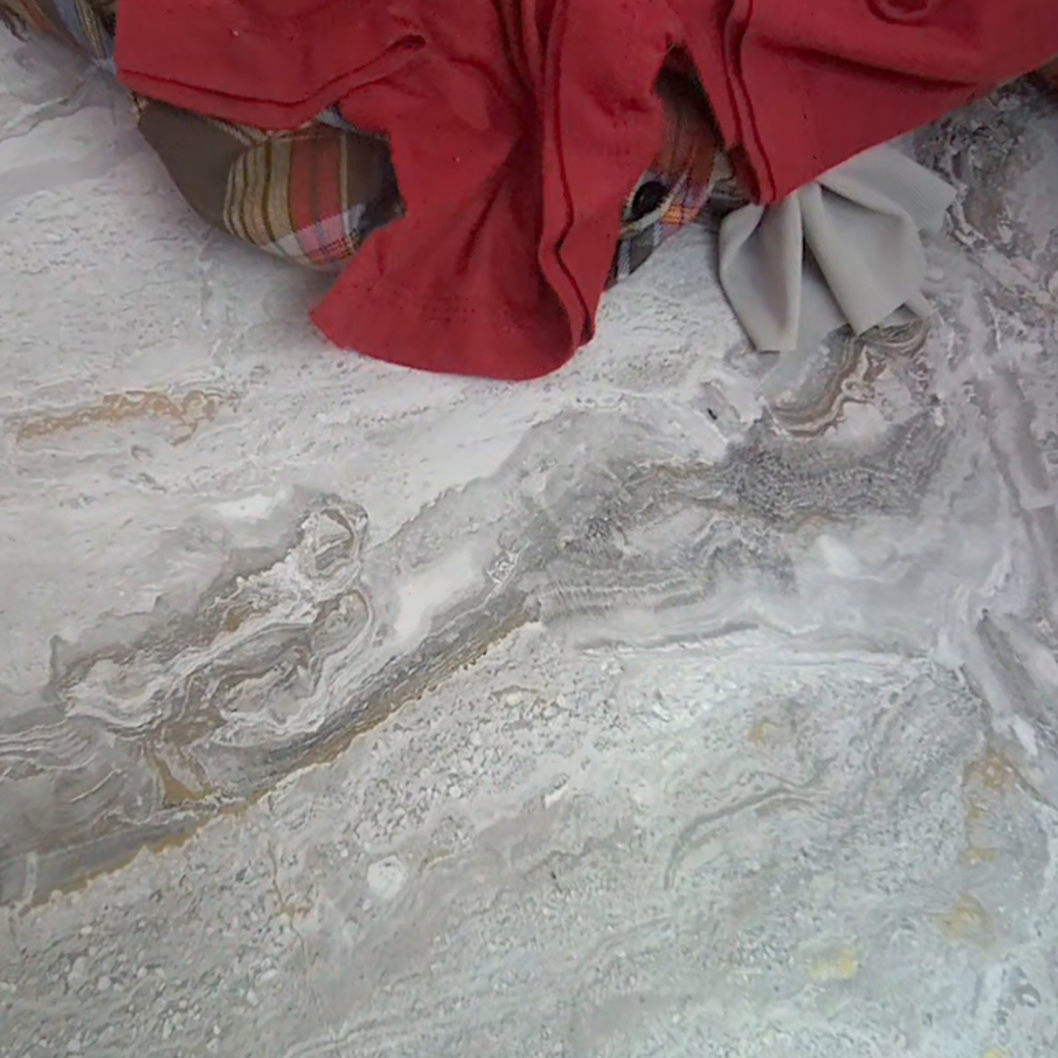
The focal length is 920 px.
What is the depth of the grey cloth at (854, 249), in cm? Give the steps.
Actual size ≈ 8.8 cm
Edges: (733, 305), (947, 208)
Apparent size = √((947 − 733)² + (305 − 208)²) = 235 px
Distance = focal length × actual size ÷ apparent size = 920 × 8.8 ÷ 235 = 34.5 cm
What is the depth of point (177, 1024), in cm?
23.4
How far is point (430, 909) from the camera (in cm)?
25.1
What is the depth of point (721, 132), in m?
0.312
